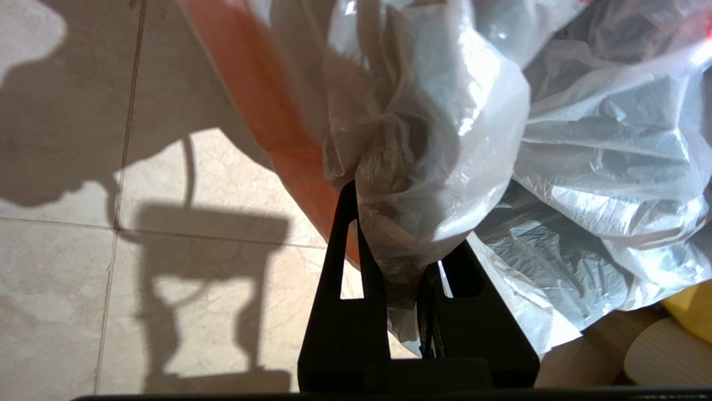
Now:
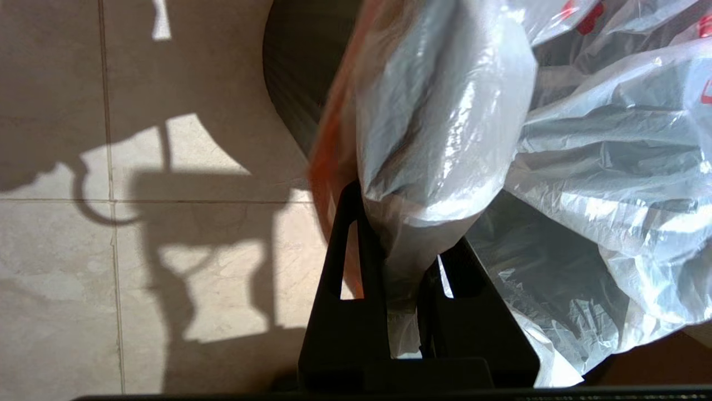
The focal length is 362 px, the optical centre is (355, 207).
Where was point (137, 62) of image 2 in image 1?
[159, 107]
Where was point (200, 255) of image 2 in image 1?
[191, 288]
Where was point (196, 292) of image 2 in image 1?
[182, 325]
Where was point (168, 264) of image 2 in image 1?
[159, 294]
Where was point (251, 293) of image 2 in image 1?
[236, 330]
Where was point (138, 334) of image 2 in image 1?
[118, 363]
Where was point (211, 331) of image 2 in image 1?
[191, 366]
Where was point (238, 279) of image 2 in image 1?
[225, 315]
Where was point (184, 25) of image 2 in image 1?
[206, 79]
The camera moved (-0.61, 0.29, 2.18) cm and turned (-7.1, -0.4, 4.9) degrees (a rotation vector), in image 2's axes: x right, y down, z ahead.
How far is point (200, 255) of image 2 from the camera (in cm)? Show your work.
Match in image 1: (191, 288)
Lens distortion: small
Corrected for the turn = (191, 288) rotated by (7.1, 0.4, -4.9) degrees = (203, 255)
Disparity in x = 203 - 200 = 3 px, too small to triangulate
Depth by eye ≈ 38.2 cm
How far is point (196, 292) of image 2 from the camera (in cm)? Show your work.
Match in image 1: (182, 325)
Lens distortion: small
Corrected for the turn = (182, 325) rotated by (7.1, 0.4, -4.9) degrees = (199, 290)
Disparity in x = 199 - 196 = 3 px, too small to triangulate
Depth by eye ≈ 40.3 cm
